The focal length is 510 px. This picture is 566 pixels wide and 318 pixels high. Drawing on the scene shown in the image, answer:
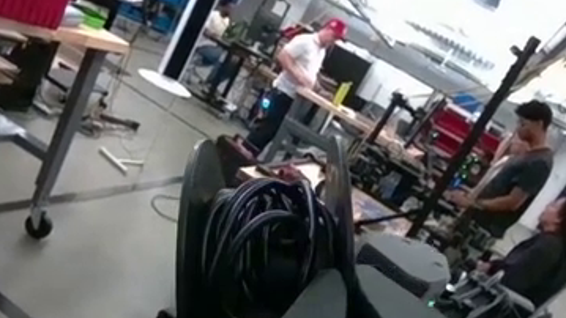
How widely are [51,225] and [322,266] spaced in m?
2.589

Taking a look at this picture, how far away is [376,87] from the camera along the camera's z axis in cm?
571.6

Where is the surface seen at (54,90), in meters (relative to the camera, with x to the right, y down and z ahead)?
(-1.758, -0.522, 4.028)

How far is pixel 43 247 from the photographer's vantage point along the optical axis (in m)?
2.310

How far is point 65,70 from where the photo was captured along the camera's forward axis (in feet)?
13.463

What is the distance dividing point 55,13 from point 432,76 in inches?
181.02

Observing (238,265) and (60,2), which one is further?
(60,2)

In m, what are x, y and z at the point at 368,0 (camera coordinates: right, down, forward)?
(0.938, -1.724, 5.715)

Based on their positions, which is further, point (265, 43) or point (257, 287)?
point (265, 43)

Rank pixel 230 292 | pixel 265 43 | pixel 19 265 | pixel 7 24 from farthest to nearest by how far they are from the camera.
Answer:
pixel 265 43, pixel 19 265, pixel 7 24, pixel 230 292

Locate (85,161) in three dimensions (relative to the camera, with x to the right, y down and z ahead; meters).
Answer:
(-1.289, 0.020, 3.391)

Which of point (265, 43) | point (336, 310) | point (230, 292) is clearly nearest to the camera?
point (336, 310)

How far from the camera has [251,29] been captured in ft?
19.758

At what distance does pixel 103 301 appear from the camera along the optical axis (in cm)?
216.3

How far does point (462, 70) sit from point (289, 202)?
5.756 metres

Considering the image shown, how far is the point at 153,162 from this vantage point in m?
3.980

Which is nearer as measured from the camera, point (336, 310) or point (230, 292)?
point (336, 310)

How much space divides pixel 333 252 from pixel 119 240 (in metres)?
2.764

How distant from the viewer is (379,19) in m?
5.704

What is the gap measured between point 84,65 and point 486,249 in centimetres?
195.9

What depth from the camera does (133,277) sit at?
243.3 cm

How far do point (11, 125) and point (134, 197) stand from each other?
1.044 metres

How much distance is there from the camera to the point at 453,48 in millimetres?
5489
